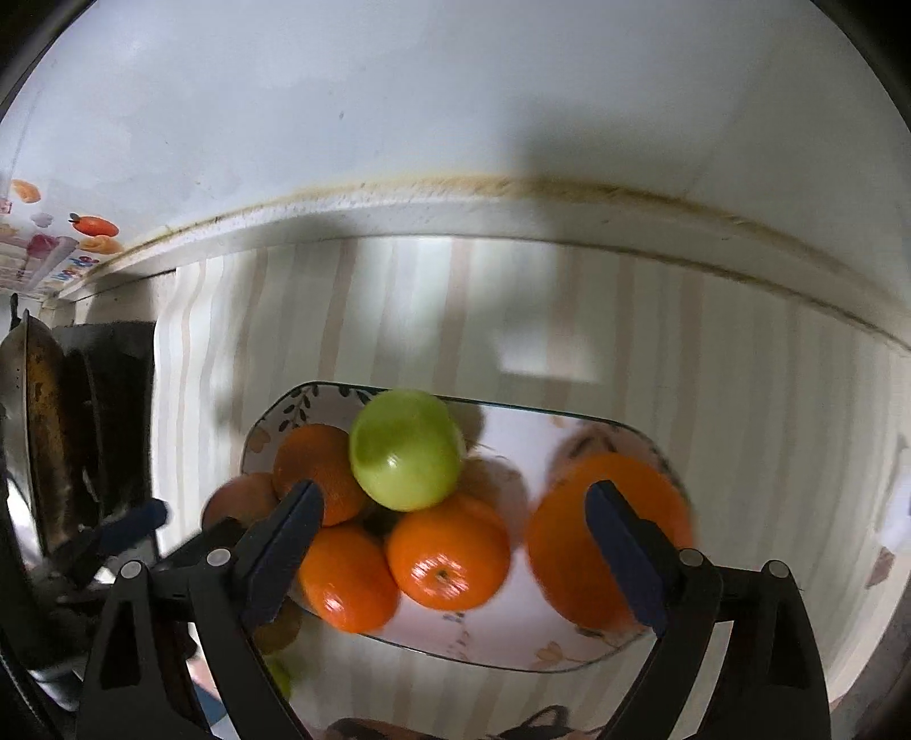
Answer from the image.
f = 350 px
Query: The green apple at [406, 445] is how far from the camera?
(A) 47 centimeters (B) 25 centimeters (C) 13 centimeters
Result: (C)
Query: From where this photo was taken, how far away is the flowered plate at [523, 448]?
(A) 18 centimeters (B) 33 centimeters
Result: (A)
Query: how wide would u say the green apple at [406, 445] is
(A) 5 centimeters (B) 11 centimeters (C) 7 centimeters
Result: (A)
